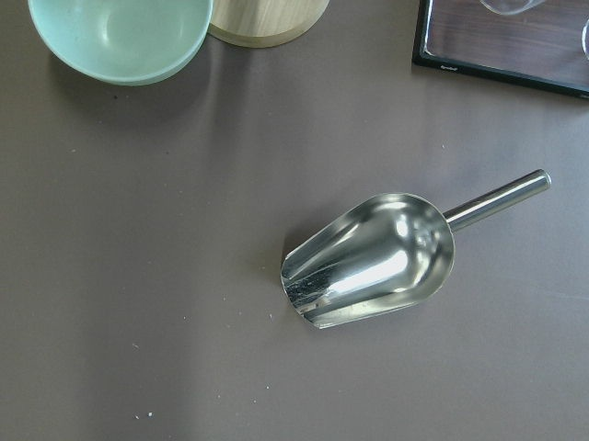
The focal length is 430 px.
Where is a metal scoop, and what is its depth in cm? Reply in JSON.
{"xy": [372, 260], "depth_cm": 36.7}
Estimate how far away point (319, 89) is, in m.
0.390
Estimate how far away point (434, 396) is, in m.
0.393
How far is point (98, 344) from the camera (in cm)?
36.0
